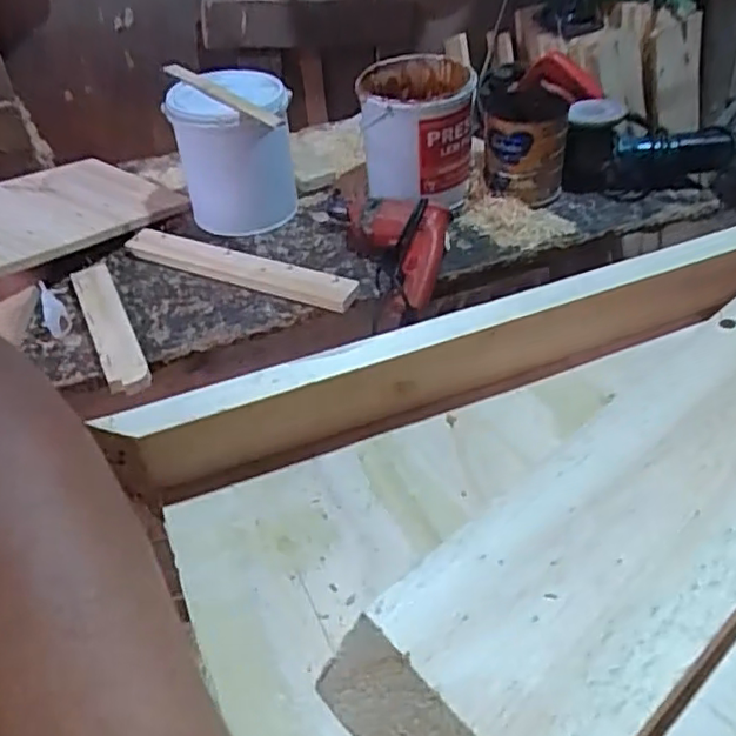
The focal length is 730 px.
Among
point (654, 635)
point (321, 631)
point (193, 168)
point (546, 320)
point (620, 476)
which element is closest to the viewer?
point (654, 635)

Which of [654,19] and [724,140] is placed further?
[654,19]

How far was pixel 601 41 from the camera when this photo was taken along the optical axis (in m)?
1.584

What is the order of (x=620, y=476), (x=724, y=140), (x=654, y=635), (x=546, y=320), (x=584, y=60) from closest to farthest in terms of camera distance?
(x=654, y=635) → (x=620, y=476) → (x=546, y=320) → (x=724, y=140) → (x=584, y=60)

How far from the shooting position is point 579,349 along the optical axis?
1.194 feet

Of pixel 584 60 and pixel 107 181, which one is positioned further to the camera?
pixel 584 60

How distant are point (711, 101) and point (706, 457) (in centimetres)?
213.3

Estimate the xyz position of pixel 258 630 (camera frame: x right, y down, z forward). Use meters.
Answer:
(-0.038, 0.091, 0.253)

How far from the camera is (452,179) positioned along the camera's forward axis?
115.1cm

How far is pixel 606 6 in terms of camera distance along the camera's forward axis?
162.0 centimetres

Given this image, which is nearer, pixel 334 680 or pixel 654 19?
pixel 334 680

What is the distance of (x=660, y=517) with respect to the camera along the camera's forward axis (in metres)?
0.264

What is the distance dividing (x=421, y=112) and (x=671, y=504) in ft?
2.963

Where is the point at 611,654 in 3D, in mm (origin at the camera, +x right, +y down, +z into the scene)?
(75, 88, 224)

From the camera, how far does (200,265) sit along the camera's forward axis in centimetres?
116.1

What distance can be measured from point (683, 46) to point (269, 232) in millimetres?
1106

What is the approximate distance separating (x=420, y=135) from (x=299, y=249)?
0.252 metres

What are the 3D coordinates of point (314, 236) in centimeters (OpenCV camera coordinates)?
(-8.5, -20.9, 117.1)

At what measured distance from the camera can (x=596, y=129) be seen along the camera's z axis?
1.114m

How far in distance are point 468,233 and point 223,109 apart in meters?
0.425

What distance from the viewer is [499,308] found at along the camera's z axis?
0.340 metres

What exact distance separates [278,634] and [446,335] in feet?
0.480

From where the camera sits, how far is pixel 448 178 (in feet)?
3.761
